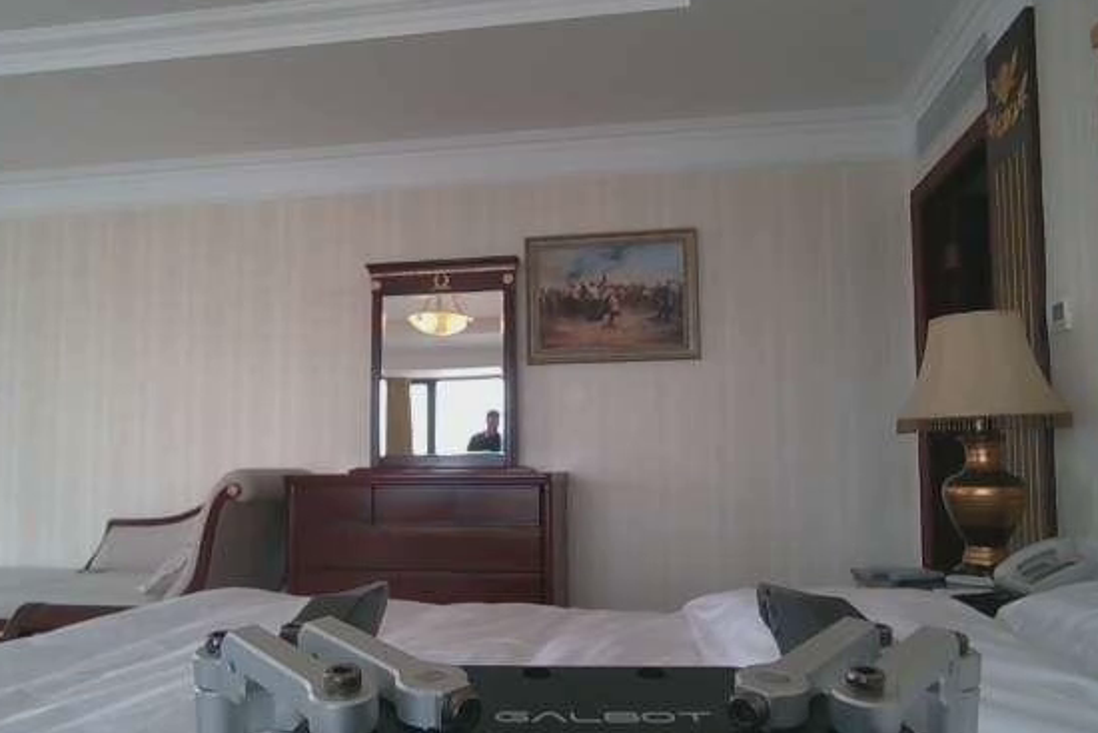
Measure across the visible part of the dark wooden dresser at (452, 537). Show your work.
Real span ≈ 114.6 cm
Edge pixels: (288, 537), (563, 537)
Span in pixels = 563 − 288 = 275 px
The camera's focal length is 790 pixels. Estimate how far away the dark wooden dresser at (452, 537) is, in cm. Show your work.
Depth = focal length × real span / span in pixels = 790 × 114.6 / 275 = 329.2 cm
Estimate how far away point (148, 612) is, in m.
1.478
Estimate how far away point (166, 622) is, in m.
1.412
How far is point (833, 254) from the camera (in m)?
3.427
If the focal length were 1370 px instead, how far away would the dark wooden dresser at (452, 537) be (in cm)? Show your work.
Depth = focal length × real span / span in pixels = 1370 × 114.6 / 275 = 570.9 cm
